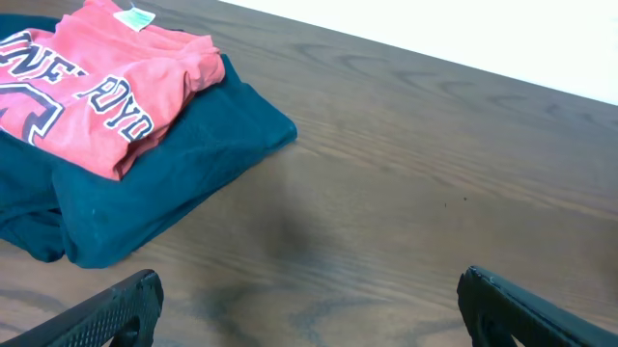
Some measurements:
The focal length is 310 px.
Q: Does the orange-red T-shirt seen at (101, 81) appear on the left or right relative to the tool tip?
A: left
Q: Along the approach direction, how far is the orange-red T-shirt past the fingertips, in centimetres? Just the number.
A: 24.5
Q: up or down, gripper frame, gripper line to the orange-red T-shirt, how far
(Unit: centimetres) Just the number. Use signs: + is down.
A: -2.0
